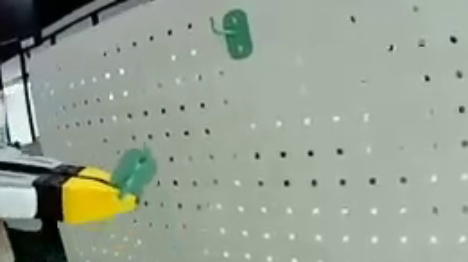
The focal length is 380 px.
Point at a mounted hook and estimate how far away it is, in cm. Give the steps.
Pixel: (232, 33)
Edges: (225, 13), (245, 58)
Size in the image = sqrt((245 - 225)^2 + (58 - 13)^2) = 49 px
Physical size: about 4.5 cm
Depth = focal length * physical size / size in the image = 380 * 4.5 / 49 = 34.9 cm
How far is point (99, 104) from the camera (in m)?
0.457
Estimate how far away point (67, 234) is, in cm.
56.4
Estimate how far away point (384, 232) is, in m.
0.279
